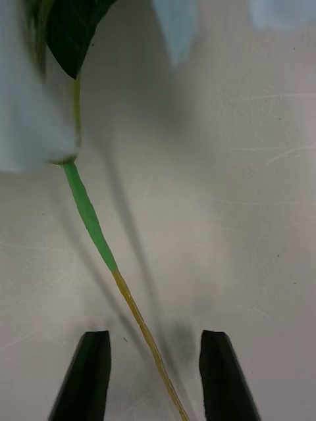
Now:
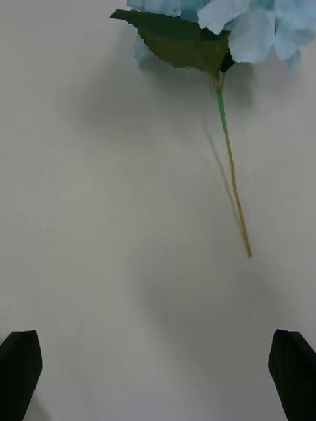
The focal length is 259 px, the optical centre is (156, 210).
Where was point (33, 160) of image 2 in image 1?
out of view
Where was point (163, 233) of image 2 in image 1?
out of view
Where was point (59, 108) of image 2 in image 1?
out of view
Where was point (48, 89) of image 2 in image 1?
out of view
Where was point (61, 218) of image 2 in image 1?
out of view
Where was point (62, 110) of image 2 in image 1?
out of view
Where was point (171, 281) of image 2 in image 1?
out of view
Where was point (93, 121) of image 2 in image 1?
out of view
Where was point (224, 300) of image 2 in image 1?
out of view
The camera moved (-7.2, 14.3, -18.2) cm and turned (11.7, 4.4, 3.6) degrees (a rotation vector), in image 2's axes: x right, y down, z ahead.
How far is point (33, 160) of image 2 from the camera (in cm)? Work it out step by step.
Same point in image 1: out of view, so can't triangulate
Depth ≈ 24.8 cm
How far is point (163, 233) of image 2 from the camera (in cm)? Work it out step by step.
Same point in image 1: out of view, so can't triangulate
Depth ≈ 26.5 cm
